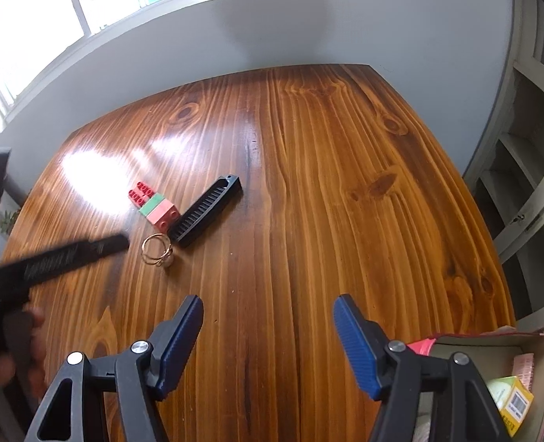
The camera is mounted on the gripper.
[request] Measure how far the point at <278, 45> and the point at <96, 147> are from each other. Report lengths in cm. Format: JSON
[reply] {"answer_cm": 52.9}
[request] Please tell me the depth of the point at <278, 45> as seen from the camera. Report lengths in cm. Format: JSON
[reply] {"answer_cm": 52.7}
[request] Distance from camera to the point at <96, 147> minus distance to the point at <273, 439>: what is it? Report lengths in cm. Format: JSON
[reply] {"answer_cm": 31.4}
